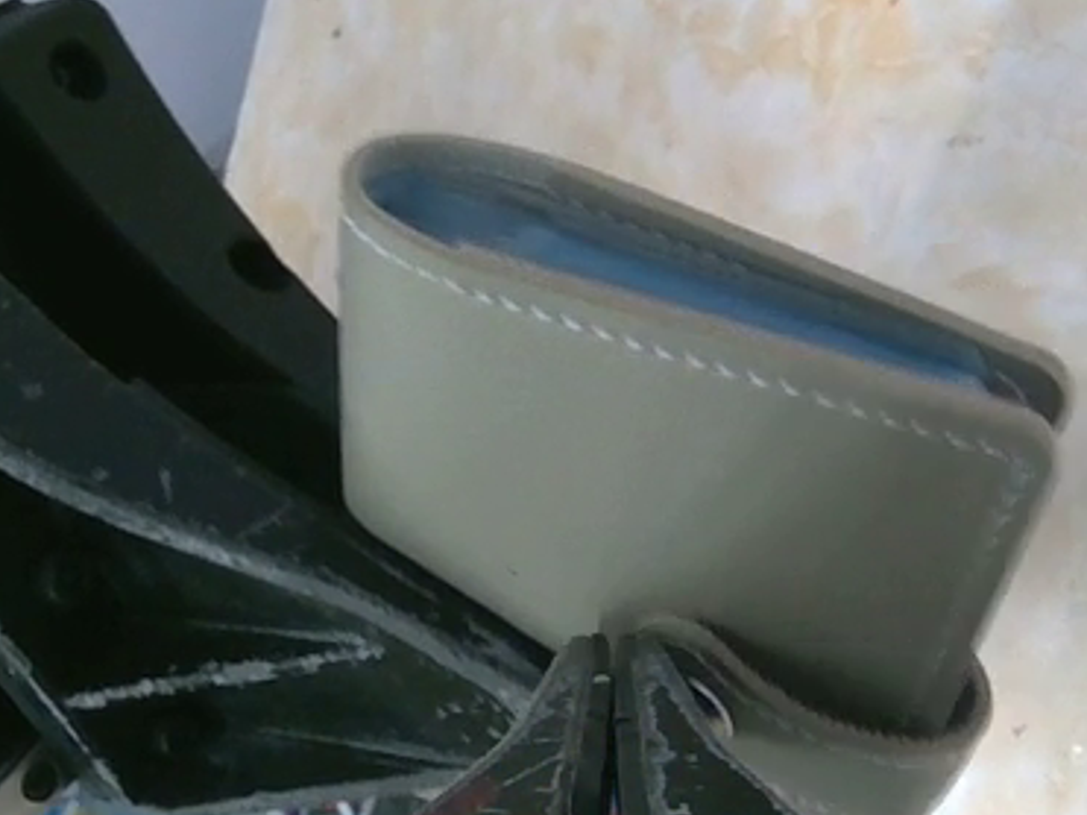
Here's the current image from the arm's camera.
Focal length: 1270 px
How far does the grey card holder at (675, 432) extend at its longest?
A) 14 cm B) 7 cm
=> B)
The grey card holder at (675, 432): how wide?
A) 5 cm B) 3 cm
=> A)
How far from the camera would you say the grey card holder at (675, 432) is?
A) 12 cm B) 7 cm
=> A)
